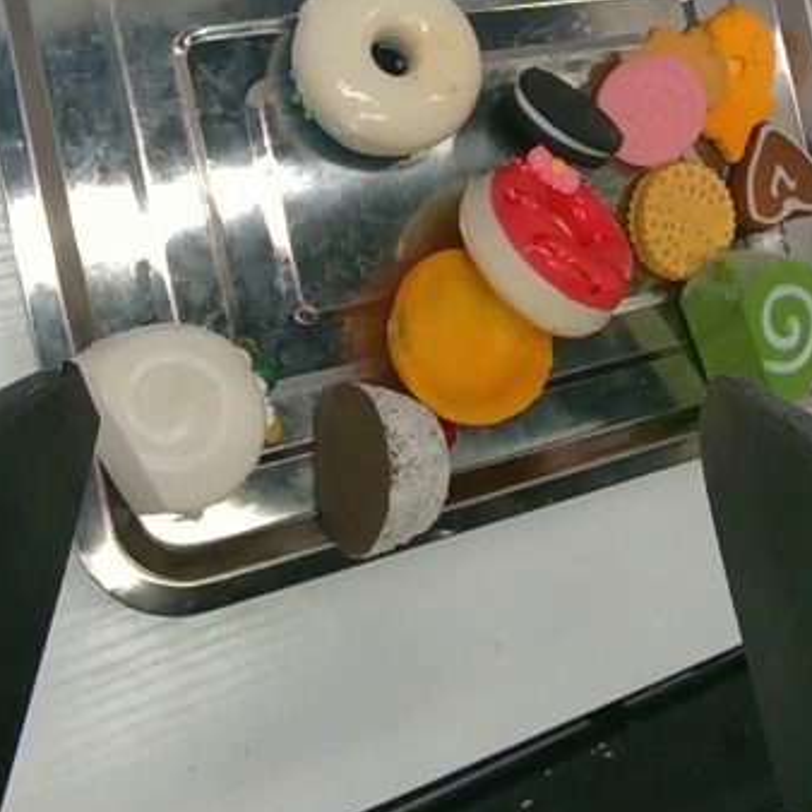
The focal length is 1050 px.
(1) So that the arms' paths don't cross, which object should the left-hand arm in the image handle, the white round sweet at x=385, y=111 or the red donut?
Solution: the white round sweet
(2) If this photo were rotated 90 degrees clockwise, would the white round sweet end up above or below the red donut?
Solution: above
